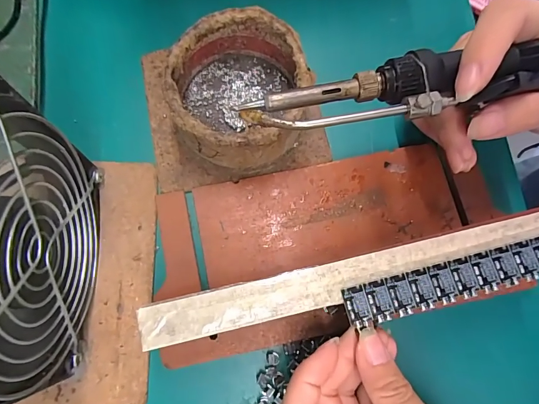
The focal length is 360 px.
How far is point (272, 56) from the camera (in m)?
0.195
